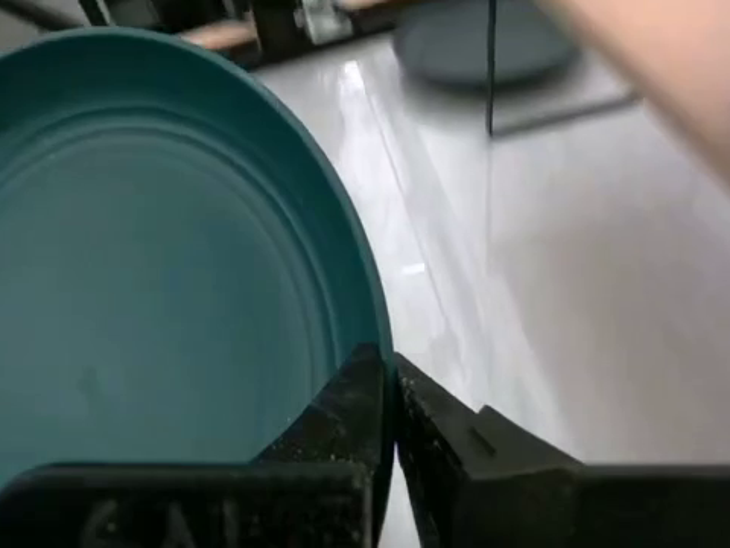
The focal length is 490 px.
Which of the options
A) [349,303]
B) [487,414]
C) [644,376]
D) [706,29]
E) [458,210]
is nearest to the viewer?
[487,414]

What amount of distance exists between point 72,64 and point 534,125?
361 mm

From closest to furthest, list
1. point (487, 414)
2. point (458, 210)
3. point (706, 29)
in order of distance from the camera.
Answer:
point (487, 414), point (706, 29), point (458, 210)

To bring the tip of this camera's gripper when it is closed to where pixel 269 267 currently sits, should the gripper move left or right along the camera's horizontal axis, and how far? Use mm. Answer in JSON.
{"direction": "left", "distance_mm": 28}

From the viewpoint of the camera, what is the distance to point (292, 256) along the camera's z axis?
129 mm

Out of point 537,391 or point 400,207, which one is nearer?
point 537,391

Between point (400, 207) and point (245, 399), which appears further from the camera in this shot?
point (400, 207)

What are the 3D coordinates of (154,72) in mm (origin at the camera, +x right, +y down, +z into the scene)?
(-58, -55, 131)

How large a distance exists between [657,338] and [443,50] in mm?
348

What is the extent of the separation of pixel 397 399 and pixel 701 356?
0.810 ft

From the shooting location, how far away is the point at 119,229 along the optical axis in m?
0.14

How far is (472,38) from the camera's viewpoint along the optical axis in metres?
0.50

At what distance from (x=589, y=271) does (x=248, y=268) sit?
249 mm

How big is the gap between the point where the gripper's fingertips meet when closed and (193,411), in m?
0.05

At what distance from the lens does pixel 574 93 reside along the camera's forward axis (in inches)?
16.92

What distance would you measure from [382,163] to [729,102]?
0.28m

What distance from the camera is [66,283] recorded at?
0.14m

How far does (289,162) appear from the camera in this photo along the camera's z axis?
0.13 metres

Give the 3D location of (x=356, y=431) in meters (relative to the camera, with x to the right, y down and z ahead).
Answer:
(-0.001, 0.021, 0.066)

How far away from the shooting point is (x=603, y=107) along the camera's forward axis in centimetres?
41.2

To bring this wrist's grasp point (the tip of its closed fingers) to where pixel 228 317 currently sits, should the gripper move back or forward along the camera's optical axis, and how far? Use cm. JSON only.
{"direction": "forward", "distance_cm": 2.0}

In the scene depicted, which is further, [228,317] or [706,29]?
[706,29]

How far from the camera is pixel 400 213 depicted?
1.232ft

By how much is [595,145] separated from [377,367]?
0.36m

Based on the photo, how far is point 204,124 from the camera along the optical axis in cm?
13.3

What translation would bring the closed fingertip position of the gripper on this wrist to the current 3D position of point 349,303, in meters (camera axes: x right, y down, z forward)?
(-0.007, -0.012, 0.012)

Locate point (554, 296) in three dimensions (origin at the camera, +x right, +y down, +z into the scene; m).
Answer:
(0.114, 0.013, 0.308)
